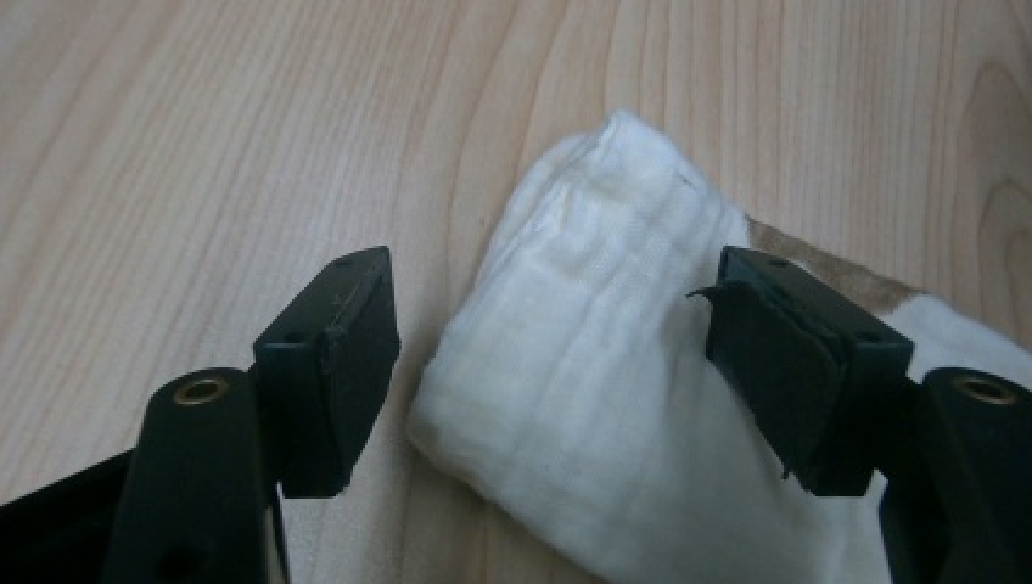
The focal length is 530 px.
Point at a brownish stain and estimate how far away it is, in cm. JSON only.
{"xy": [870, 288], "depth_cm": 11.2}
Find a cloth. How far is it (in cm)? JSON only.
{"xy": [578, 412], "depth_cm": 10.5}
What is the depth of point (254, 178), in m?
0.124
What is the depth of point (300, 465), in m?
0.070
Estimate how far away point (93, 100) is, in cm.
13.1
